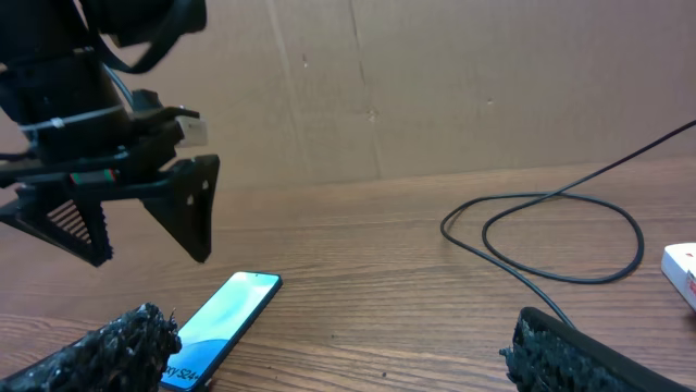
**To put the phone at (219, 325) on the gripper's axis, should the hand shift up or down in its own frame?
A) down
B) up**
A

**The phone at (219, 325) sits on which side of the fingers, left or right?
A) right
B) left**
B

